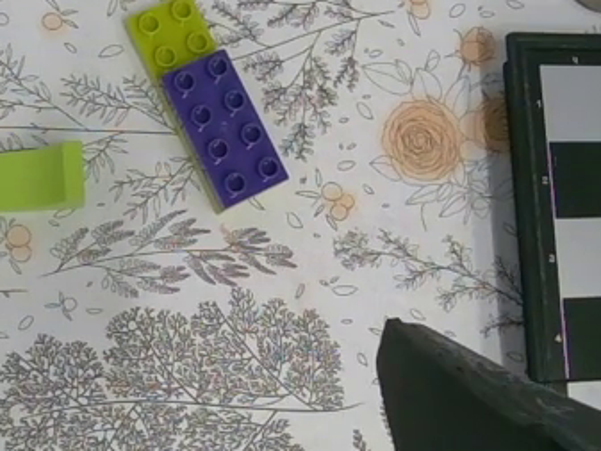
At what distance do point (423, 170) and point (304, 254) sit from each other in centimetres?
7.1

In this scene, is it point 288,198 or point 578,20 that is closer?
point 288,198

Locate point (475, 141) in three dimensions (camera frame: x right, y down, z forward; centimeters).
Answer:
(8.1, -4.0, 38.3)

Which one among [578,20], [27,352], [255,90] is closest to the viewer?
[27,352]

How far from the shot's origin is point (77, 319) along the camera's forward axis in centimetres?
31.9

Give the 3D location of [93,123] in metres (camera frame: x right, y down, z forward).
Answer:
(-0.092, -0.045, 0.331)

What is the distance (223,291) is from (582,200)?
6.60 inches

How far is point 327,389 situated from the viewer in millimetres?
347

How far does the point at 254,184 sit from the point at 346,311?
0.239ft

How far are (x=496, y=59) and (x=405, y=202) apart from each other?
86mm

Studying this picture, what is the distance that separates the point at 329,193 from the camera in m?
0.359

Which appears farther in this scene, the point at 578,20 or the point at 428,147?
the point at 578,20

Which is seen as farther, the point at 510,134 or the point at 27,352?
the point at 510,134

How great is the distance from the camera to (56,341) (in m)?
0.315

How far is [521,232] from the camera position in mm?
364

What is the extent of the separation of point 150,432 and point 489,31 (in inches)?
9.82

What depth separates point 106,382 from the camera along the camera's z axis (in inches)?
12.56

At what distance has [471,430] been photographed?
0.365ft

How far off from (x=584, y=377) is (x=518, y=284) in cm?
5.0

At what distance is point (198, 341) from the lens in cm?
33.3

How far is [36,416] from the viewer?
0.309 m

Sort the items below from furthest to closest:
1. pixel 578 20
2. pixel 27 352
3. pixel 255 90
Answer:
pixel 578 20 → pixel 255 90 → pixel 27 352

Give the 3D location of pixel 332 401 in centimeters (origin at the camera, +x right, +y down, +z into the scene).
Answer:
(1.3, 7.9, 34.7)
